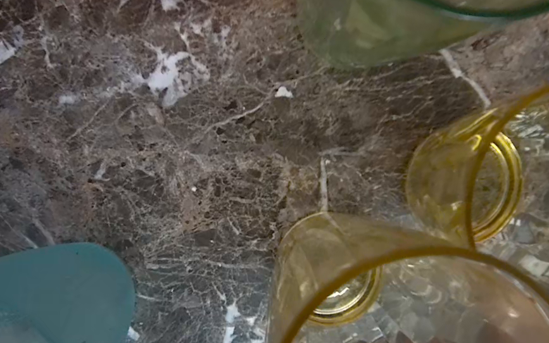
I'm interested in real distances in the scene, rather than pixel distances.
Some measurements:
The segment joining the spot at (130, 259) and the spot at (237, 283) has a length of 0.063 meters.
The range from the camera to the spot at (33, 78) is 0.231 meters.
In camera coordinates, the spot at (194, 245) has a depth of 0.241 meters.
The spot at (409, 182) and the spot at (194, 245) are 0.125 meters apart.
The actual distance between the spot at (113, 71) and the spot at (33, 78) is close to 0.044 meters.
